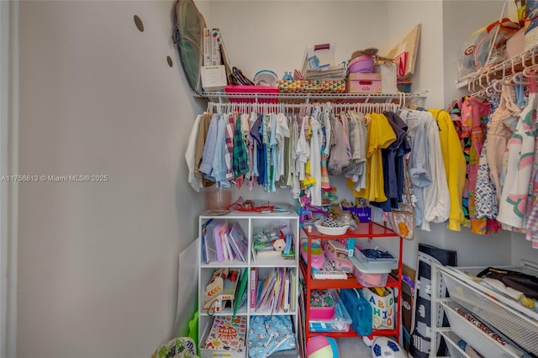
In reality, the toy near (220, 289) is 0.6 ft wide.
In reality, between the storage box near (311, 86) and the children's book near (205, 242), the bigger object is the storage box.
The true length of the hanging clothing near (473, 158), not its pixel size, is 2.2 ft.
